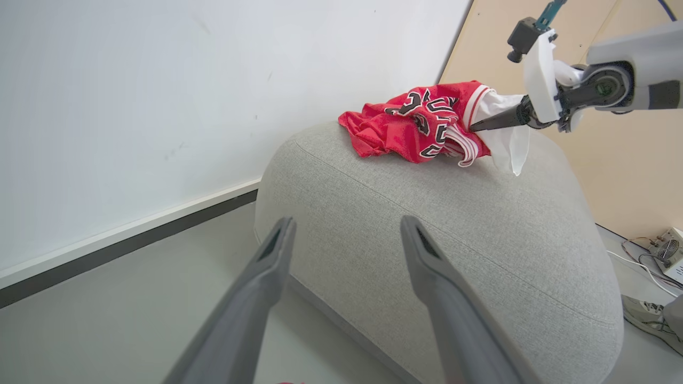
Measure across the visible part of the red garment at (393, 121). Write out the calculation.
Actual size ≈ 20.9 cm
Edges: (338, 121), (470, 123)
Size in the image = √((470 − 338)² + (123 − 121)²) = 132 px
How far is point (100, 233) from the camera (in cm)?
46.4
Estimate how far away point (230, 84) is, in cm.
52.4
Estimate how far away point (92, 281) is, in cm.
45.4
